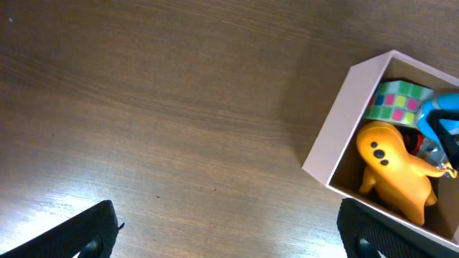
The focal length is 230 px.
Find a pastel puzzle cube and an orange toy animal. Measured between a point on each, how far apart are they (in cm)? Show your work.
Pastel puzzle cube: pixel (398, 102), depth ≈ 32.6 cm
Orange toy animal: pixel (394, 168), depth ≈ 32.2 cm
Difference across the image ≈ 9.4 cm
Depth difference = 32.6 − 32.2 = 0.4 cm
Straight-line distance = √(difference across the image² + depth difference²) = √(9.4² + 0.4²) = 9.4 cm
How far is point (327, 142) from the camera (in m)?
0.342
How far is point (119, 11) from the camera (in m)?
0.386
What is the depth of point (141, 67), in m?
0.390
